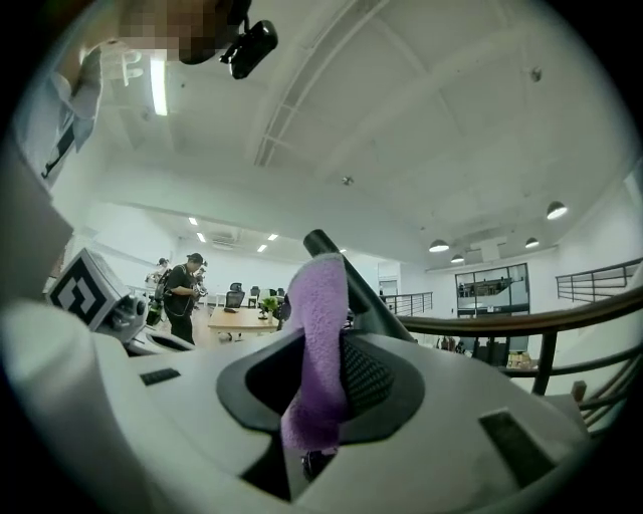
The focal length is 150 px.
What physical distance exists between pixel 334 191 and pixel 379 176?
3.423 feet

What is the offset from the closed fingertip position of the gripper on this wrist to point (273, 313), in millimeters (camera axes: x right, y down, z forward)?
(-598, 682, 1635)

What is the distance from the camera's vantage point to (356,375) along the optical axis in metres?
0.07

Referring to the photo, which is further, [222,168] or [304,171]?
[304,171]

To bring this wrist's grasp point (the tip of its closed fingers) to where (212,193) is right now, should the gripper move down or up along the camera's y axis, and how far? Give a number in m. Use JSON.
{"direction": "up", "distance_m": 1.072}

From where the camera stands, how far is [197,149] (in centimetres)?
194.9

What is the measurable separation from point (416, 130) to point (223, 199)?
3.42 meters

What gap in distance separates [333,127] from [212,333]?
10.282ft

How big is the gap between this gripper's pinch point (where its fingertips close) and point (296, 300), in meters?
0.02

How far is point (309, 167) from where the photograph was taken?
2826 millimetres

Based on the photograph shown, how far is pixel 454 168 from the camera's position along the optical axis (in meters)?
2.29

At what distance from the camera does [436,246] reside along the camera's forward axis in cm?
321.5

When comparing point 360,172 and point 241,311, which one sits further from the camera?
point 360,172

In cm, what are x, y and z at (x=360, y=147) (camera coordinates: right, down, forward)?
(66.0, -190.6, 232.8)

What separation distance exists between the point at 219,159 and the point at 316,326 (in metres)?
3.31

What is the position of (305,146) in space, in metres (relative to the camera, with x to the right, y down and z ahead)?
(-0.302, -1.913, 2.340)

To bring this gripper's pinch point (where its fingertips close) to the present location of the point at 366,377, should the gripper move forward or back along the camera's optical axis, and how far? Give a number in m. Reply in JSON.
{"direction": "back", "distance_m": 0.040}

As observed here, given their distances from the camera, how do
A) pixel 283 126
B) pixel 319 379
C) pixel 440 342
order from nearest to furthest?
pixel 319 379, pixel 283 126, pixel 440 342

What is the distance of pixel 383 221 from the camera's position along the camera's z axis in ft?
13.01

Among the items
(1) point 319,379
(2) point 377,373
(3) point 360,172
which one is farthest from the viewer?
(3) point 360,172

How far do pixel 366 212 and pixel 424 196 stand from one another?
1528 mm

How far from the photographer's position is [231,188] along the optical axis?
2277 millimetres

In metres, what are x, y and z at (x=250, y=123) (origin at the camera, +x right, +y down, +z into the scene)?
(-1.102, -1.985, 1.752)

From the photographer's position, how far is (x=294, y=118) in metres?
1.82

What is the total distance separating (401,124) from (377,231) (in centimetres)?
249.8

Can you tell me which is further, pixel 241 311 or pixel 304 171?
pixel 304 171

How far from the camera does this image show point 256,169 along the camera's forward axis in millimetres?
2509
